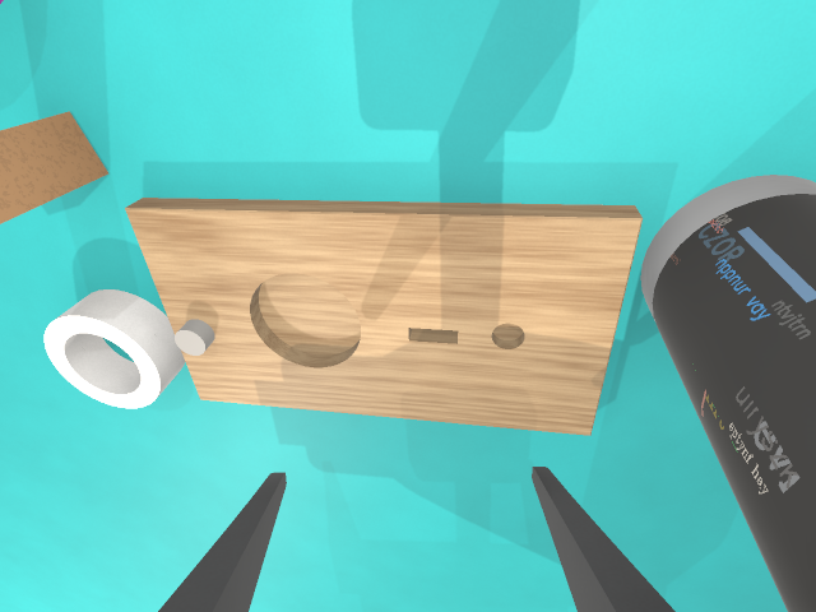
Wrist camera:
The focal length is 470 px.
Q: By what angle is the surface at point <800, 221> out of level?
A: around 90 degrees
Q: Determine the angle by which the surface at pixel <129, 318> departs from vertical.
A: around 0 degrees
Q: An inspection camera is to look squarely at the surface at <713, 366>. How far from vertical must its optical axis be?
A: around 90 degrees
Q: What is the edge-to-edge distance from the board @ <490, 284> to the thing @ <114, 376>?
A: around 0.6 cm
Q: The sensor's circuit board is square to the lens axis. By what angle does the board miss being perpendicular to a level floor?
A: around 55 degrees
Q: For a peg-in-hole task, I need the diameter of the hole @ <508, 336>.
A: around 1.1 cm
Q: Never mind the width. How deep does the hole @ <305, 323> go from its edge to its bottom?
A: around 0.8 cm
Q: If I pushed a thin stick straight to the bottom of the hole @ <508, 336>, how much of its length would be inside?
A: around 0.5 cm
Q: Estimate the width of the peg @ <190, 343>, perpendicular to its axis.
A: around 1.2 cm
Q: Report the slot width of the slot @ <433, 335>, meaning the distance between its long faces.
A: around 0.6 cm
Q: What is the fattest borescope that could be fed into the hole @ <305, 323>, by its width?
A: around 4.2 cm
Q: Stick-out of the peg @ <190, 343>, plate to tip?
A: around 0.7 cm
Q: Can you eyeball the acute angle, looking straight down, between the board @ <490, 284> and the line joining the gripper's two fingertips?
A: around 2 degrees
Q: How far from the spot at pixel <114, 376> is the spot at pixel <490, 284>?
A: around 16.9 cm
